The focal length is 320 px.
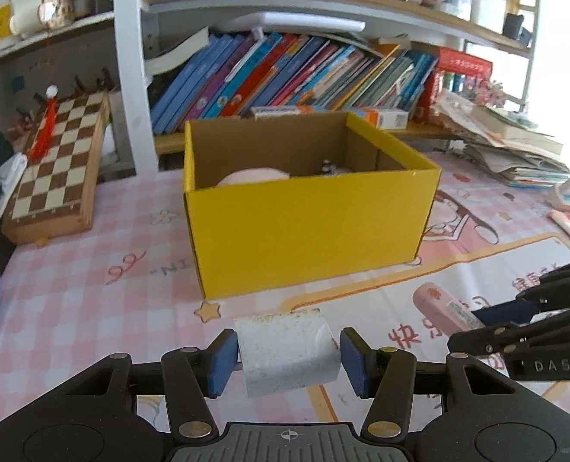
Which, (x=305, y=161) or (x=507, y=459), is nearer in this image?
(x=507, y=459)

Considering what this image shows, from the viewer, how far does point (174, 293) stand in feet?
1.00

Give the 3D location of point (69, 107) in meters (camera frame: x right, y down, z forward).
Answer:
(-0.386, -0.232, 0.457)

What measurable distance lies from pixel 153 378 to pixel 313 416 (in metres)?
0.16

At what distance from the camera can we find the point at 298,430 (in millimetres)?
57

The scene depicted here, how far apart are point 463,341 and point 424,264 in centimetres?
18.2

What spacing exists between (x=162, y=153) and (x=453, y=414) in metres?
0.59

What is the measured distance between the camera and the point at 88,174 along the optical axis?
0.40 metres

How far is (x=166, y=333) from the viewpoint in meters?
0.27

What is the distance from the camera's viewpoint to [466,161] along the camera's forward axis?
0.65m

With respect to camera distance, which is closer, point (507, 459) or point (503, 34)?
point (507, 459)

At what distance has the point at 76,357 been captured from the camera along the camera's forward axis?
23.3cm

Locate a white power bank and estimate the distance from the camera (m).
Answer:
(287,351), 0.142 m

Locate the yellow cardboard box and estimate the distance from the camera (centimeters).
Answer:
(307, 222), 27.7 centimeters

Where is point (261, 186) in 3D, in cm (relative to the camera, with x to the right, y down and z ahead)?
(-1.8, -3.5, 24.6)

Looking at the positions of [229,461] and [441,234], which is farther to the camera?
[441,234]

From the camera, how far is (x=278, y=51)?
1.838 ft

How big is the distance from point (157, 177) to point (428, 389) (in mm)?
526

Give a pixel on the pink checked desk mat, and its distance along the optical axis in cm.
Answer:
[74, 287], 30.5 cm

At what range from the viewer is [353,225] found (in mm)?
294
